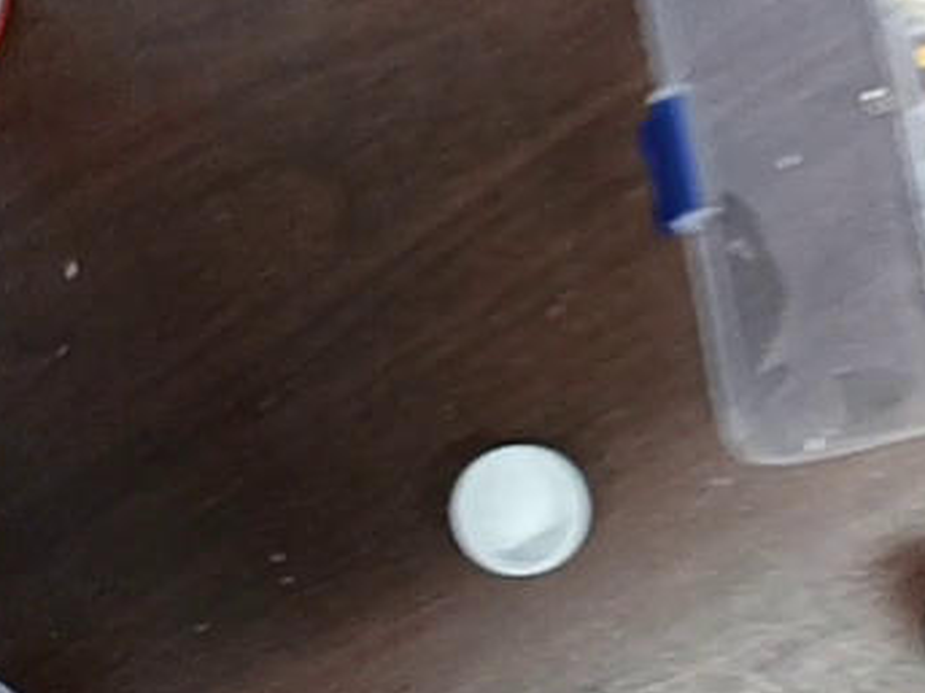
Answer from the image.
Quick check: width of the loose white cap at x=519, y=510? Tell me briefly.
That'd be about 3.2 centimeters.
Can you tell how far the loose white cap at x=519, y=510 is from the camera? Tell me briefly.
It's 20.0 centimeters away.
